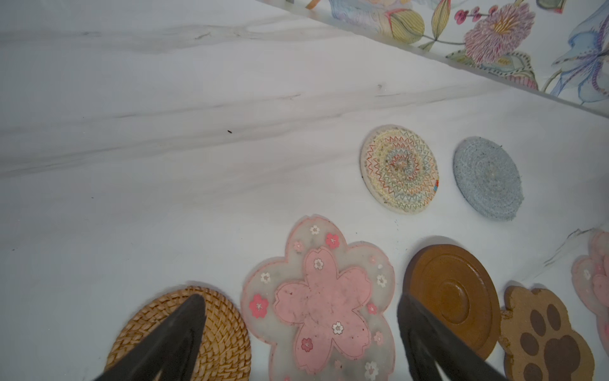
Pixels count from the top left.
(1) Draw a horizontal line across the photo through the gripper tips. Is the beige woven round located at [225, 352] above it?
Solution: no
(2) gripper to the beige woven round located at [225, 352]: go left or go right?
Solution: left
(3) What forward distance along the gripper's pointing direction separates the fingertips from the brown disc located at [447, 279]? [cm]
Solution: 10.0
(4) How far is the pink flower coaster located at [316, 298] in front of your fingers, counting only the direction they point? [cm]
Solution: 7.7
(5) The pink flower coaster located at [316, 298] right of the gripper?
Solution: yes
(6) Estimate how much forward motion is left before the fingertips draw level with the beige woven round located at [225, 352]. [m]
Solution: 0.039
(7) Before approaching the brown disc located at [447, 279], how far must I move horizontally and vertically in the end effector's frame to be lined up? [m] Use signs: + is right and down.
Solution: [0.159, 0.101]
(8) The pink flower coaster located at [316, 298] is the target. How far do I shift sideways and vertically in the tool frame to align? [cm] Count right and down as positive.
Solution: [1.6, 9.6]
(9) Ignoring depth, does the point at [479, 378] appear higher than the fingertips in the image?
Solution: no
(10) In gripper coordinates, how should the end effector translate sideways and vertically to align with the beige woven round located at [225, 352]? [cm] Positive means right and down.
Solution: [-6.2, 10.7]
